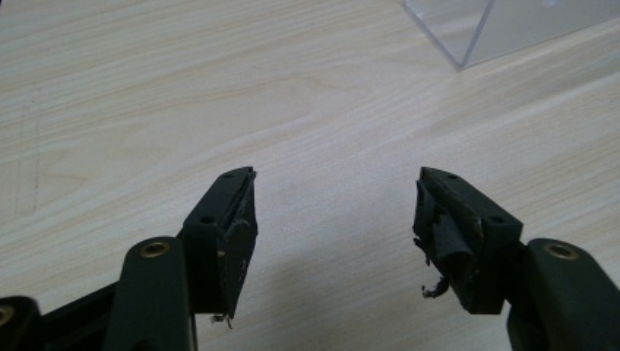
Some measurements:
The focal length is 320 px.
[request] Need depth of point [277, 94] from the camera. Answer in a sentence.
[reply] Relative to the camera, point [277, 94] sits at a depth of 17.3 cm.
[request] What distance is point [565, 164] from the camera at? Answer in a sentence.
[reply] Point [565, 164] is at a depth of 14.1 cm.
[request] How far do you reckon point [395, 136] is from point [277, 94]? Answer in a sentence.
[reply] The segment joining point [395, 136] and point [277, 94] has a length of 6.7 cm.
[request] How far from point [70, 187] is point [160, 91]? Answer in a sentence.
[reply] The real-world distance between point [160, 91] and point [70, 187] is approximately 6.8 cm.
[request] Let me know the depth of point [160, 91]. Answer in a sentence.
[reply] Point [160, 91] is at a depth of 18.1 cm.
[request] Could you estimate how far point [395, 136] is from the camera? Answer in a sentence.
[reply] The depth at point [395, 136] is 15.5 cm.
